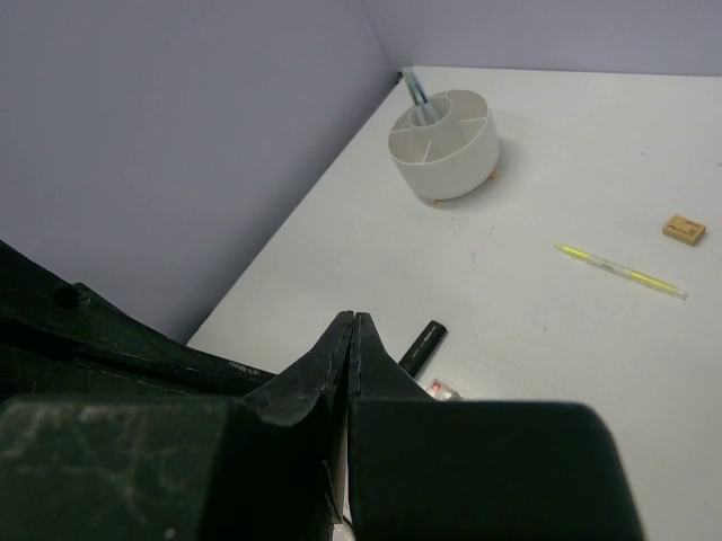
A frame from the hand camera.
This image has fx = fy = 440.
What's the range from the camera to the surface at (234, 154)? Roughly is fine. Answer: 75 cm
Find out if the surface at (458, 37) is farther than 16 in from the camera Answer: yes
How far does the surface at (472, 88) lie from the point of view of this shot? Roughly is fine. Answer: 78 cm
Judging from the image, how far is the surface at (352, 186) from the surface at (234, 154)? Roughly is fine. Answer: 21 cm
